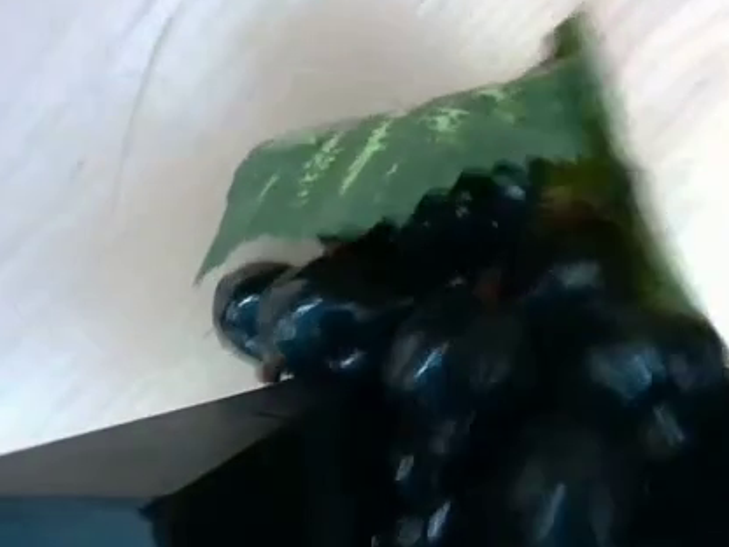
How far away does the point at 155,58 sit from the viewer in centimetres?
9.2

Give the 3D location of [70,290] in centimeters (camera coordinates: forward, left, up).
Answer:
(10.3, 4.9, -0.3)

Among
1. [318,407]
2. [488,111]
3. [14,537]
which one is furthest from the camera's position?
[488,111]

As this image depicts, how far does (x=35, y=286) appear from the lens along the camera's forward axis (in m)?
0.102

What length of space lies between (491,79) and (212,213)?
5.2cm

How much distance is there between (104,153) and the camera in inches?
3.78

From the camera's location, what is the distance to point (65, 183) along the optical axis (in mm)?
97

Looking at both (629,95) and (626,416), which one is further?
(629,95)

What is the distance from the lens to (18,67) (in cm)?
9.2

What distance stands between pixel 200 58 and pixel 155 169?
0.75 inches

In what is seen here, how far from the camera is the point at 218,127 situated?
0.096 metres

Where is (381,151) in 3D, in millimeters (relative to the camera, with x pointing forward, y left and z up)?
(93, -3, 20)

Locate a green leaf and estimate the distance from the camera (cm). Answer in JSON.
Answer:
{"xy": [389, 158], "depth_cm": 9.2}

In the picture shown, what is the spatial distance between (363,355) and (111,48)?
60 mm

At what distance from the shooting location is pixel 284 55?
0.092 metres

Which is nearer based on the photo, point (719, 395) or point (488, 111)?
point (719, 395)

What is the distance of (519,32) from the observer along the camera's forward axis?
92 mm

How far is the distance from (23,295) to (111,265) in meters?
0.015
